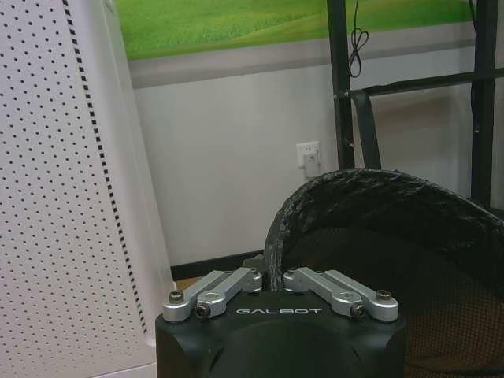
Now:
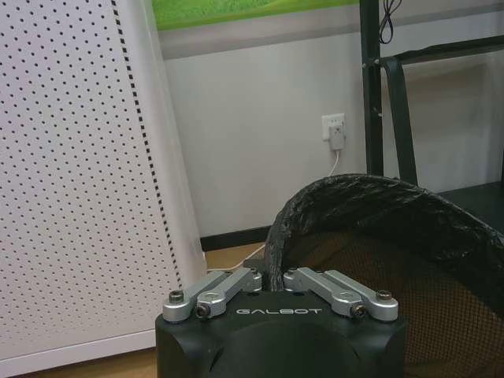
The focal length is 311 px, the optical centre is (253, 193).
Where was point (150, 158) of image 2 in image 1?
[111, 194]
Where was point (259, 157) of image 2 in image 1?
[234, 184]
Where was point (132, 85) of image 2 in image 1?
[93, 120]
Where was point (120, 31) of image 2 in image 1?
[81, 68]
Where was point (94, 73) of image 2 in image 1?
[53, 108]
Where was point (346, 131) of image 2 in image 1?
[320, 159]
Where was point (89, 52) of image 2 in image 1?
[48, 87]
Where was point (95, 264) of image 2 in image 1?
[51, 304]
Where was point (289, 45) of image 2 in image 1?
[263, 75]
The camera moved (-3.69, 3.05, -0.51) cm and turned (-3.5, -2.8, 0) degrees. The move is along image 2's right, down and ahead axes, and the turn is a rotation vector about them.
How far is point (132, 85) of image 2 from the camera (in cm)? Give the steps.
In image 1: (93, 120)
Lens distortion: small
With the camera's turn undone = (93, 120) rotated by (3.5, 2.8, 0) degrees = (109, 102)
Shift in x = 109 - 132 = -23 px
Pixels from centre = 109 - 253 = -144 px
Depth = (focal length · move right - pixels from centre · move ahead) / shift = (311 · (-3.69) - (-144) · (-0.51)) / (-23) = (-1147.59 - 73.44) / (-23) = -1221.03 / (-23) = 53.1 cm
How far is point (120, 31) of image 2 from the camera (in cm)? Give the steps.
In image 1: (81, 68)
Lens distortion: small
With the camera's turn undone = (81, 68) rotated by (3.5, 2.8, 0) degrees = (96, 49)
Shift in x = 96 - 120 = -24 px
Pixels from centre = 96 - 253 = -157 px
Depth = (focal length · move right - pixels from centre · move ahead) / shift = (311 · (-3.69) - (-157) · (-0.51)) / (-24) = (-1147.59 - 80.07) / (-24) = -1227.66 / (-24) = 51.2 cm
